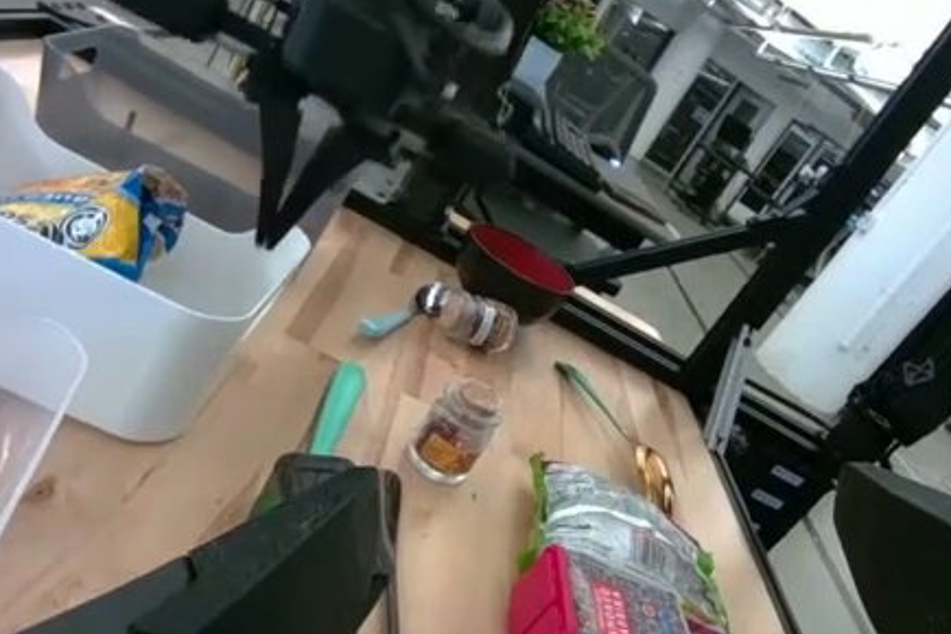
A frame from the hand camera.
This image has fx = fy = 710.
Would moving the small spice bottle at (449, 440) rightward in the camera view bring it horizontally closer to the packet at (110, 213)?
No
If someone looked at this image through the back of the sheet, on which side of the packet at (110, 213) would they see the small spice bottle at (449, 440), left or right?
Left
